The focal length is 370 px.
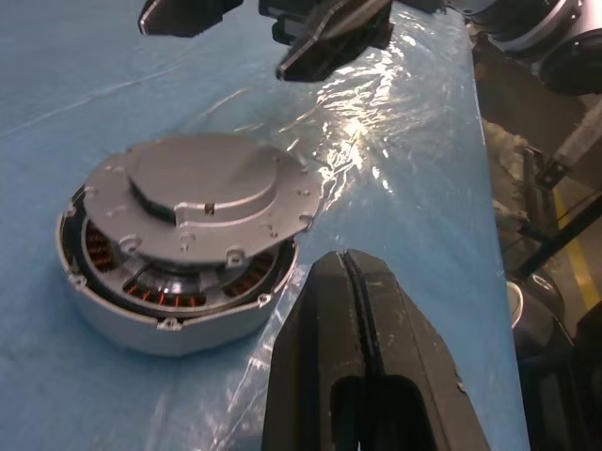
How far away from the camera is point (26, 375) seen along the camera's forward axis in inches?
4.93

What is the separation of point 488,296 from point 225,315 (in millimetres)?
165

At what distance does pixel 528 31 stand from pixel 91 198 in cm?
32.6

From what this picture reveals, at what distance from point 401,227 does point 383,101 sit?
18.4 centimetres

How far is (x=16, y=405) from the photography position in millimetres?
119

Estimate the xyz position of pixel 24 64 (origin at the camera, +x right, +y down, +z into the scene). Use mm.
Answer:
(-194, -114, 252)

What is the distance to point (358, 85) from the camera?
0.382 m

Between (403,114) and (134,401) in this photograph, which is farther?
(403,114)

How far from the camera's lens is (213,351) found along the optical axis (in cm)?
14.8

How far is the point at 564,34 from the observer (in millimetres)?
282

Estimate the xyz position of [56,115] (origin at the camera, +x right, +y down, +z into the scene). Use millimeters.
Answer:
(-152, -70, 224)

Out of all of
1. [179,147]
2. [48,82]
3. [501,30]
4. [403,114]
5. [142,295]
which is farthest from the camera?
[403,114]

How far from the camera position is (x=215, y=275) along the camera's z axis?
0.129 meters

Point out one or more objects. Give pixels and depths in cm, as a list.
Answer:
- housing (170, 311): 12.0 cm

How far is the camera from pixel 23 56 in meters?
0.258

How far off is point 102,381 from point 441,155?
297 millimetres

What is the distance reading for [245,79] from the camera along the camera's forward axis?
323mm

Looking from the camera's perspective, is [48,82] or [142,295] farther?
[48,82]
